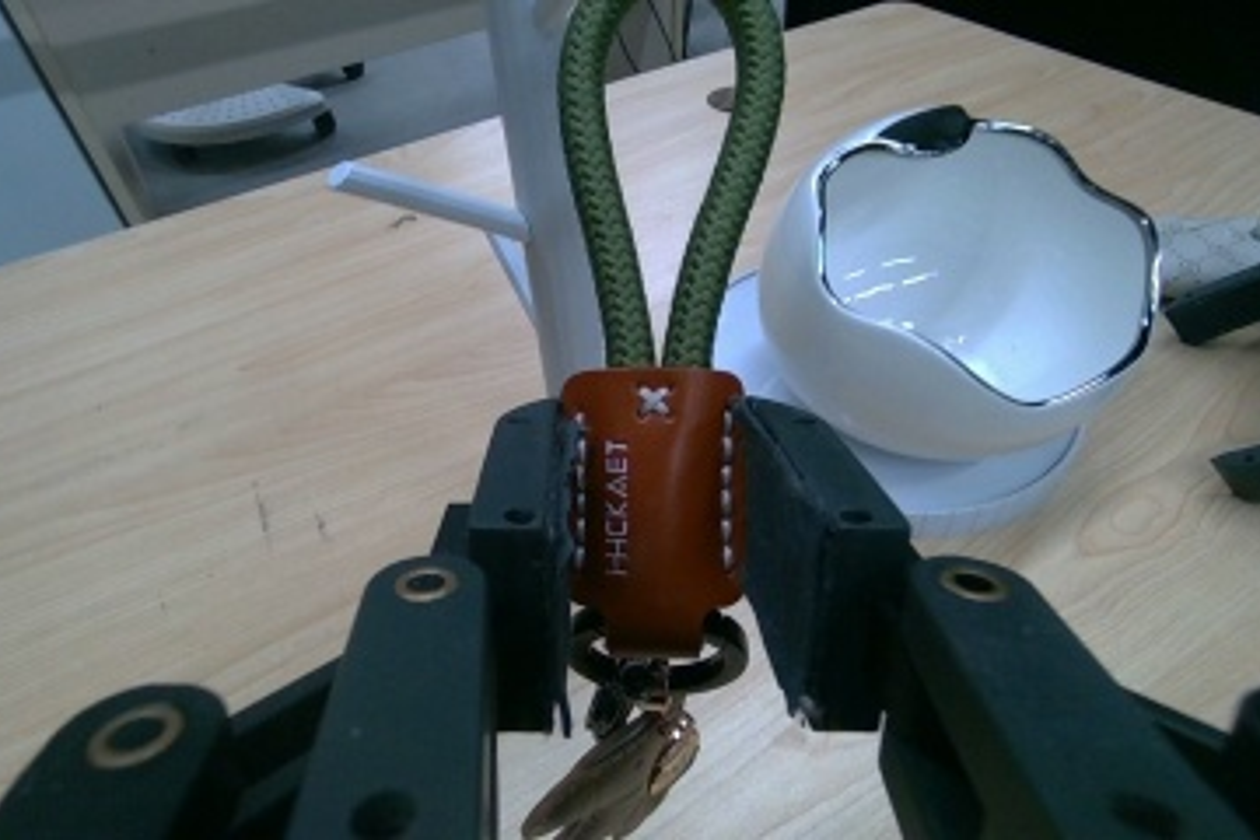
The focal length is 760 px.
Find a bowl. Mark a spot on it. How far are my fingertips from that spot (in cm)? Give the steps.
Where the fingertips would meet: pixel (642, 470), depth ≈ 11.4 cm
Bowl: pixel (960, 278), depth ≈ 31.9 cm
Forward = object depth - fingertip depth = 31.9 - 11.4 = 20.5 cm
Right of the fingertips ≈ 15.2 cm
Down from the fingertips ≈ -6.7 cm
Distance = sqrt(forward^2 + right^2 + down^2) = sqrt(20.5^2 + 15.2^2 + (-6.7)^2) = 26.4 cm
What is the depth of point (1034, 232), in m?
0.301
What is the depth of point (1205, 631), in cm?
25.3
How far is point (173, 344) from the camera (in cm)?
39.4
